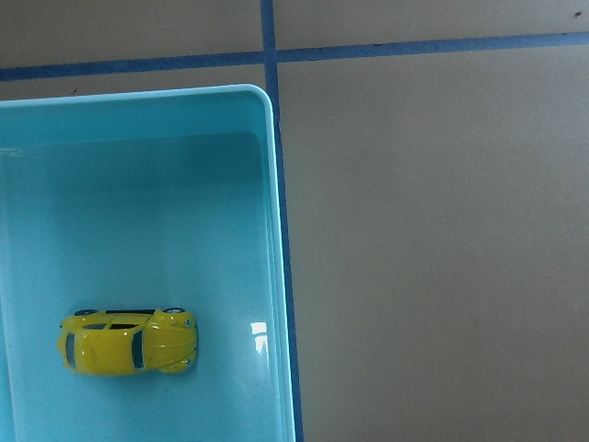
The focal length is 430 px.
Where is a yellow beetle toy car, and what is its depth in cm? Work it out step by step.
Location: (129, 342)
Edge pixels: (57, 344), (197, 340)
Size in pixels = sqrt((197 - 57)**2 + (344 - 340)**2) = 140 px
Actual size ~ 10.4 cm
Distance from the camera = focal length * actual size / size in pixels = 430 * 10.4 / 140 = 31.9 cm
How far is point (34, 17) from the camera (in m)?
0.339
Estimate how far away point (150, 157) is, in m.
0.347
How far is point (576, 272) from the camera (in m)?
0.366
